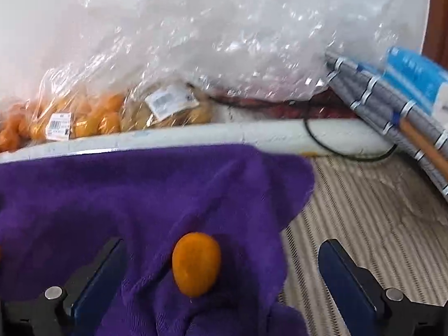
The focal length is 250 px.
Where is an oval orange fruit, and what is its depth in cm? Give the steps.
Location: (195, 263)
Endpoints: (171, 265), (221, 265)
Apparent size = 221 - 171 = 50 px
Real size ≈ 3.1 cm
Distance from the camera = focal length × real size / apparent size = 250 × 3.1 / 50 = 15.5 cm
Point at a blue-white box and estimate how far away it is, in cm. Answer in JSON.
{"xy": [432, 89], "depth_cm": 19.9}
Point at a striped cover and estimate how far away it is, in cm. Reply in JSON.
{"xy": [383, 241], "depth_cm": 17.5}
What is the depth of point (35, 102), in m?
0.321
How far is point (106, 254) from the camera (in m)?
0.089
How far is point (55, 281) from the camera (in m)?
0.159
